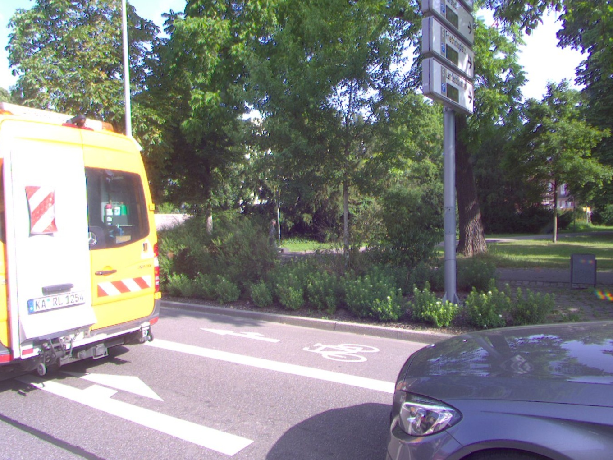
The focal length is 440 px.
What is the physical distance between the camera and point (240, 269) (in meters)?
8.72

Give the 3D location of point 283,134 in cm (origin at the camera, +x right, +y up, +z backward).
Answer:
(-46, 183, -883)

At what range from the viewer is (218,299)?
8.82 meters

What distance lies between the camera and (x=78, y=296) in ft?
14.2

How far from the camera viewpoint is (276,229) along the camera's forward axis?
434 inches

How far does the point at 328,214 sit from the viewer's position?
1093 inches

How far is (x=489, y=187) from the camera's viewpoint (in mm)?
40148

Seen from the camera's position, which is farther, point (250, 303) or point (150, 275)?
point (250, 303)

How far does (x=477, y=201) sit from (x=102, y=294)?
13.7 m

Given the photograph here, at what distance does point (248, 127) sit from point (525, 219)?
115 feet

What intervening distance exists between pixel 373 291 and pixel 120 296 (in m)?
3.90

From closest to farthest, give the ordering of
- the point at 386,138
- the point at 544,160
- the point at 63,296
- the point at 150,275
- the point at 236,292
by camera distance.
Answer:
the point at 63,296 → the point at 150,275 → the point at 236,292 → the point at 386,138 → the point at 544,160

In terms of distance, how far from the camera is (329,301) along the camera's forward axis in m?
7.52

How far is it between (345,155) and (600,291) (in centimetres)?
565

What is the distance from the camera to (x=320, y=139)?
9662mm

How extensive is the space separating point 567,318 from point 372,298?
2818 millimetres

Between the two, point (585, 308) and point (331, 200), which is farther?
point (331, 200)

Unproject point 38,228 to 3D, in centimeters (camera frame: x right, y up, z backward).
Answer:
(-241, 1, -398)

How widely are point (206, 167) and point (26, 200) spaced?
2053 cm

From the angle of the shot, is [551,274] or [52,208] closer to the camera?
[52,208]

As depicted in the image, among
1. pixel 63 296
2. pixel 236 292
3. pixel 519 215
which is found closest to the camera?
pixel 63 296

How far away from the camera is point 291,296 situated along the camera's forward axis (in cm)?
766

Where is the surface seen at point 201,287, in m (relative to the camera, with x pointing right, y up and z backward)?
(-2.14, -1.13, -9.02)
